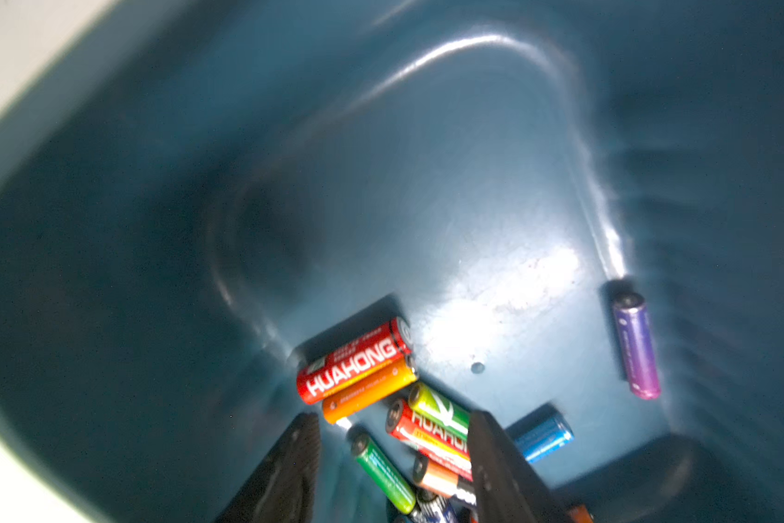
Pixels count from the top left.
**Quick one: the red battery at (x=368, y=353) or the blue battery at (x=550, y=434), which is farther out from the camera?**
The blue battery

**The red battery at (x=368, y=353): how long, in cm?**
4.9 cm

